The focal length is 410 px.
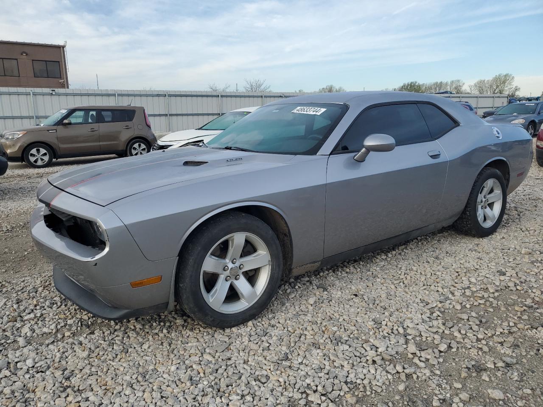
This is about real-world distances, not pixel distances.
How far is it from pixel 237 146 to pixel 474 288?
7.47 ft

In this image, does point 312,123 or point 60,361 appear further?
point 312,123

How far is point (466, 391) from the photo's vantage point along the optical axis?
2145 millimetres

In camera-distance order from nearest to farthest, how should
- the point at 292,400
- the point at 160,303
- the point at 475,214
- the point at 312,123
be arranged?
1. the point at 292,400
2. the point at 160,303
3. the point at 312,123
4. the point at 475,214

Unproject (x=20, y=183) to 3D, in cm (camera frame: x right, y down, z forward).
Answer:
(-514, -40, 841)

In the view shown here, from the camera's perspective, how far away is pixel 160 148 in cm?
978

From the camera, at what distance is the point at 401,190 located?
135 inches

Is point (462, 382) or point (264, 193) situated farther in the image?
point (264, 193)

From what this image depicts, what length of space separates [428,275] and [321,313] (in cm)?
118

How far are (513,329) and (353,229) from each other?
1.26 metres

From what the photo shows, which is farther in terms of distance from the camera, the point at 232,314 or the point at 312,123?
the point at 312,123

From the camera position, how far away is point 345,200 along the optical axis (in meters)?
3.09

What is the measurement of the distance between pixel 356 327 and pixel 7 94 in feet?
63.2

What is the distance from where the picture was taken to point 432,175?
3648 millimetres

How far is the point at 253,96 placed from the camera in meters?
23.0

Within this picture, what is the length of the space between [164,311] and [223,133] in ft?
6.25

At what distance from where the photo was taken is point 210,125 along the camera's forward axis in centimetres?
1022

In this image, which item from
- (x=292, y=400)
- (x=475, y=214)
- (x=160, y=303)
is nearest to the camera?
(x=292, y=400)

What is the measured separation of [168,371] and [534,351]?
2.18 m

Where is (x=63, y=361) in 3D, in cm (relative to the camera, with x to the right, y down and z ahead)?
(-123, 93, 243)

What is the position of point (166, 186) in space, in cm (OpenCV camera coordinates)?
(-64, -10, 250)

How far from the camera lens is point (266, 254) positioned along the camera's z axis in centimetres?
279

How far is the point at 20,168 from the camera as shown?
1122 cm
